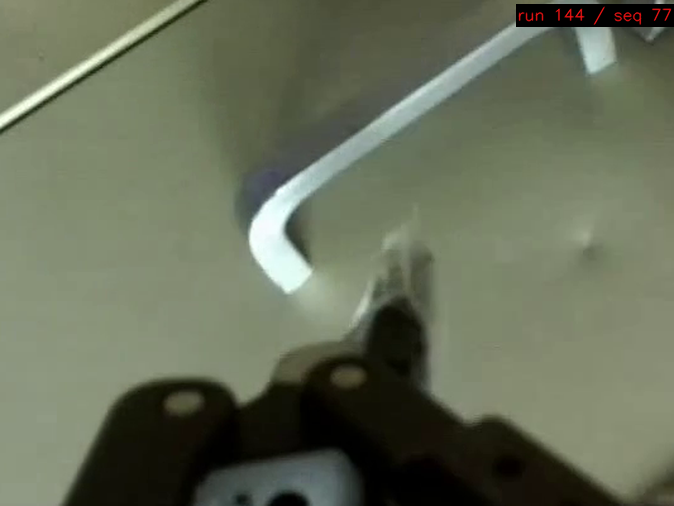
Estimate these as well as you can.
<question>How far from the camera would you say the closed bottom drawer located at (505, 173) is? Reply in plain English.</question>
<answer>Looking through the camera, the closed bottom drawer located at (505, 173) is about 0.194 m away.</answer>
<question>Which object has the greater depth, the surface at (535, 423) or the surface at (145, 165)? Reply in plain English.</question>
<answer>Out of the surface at (535, 423) and the surface at (145, 165), the one further from the camera is the surface at (145, 165).</answer>
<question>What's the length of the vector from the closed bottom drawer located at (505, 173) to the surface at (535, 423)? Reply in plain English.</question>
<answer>Straight-line distance, the closed bottom drawer located at (505, 173) to the surface at (535, 423): 0.055 m.</answer>
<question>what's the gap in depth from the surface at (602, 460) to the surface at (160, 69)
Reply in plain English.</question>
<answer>Measured from the camera, the surface at (160, 69) sits behind the surface at (602, 460) by 0.084 m.</answer>
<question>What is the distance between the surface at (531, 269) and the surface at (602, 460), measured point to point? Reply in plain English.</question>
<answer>In the real scene, the surface at (531, 269) and the surface at (602, 460) are separated by 0.041 m, point to point.</answer>
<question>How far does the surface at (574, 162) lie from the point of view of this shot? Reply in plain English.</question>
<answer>From the lens, the surface at (574, 162) is about 0.190 m away.</answer>
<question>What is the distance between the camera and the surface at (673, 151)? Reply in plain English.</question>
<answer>The distance between the lens and the surface at (673, 151) is 0.183 m.</answer>
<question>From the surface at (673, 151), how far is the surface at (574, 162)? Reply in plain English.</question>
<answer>The distance separating the surface at (673, 151) and the surface at (574, 162) is roughly 0.021 m.</answer>
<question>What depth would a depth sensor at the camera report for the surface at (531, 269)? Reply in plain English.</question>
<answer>The surface at (531, 269) lies at roughly 0.182 m from the camera.</answer>
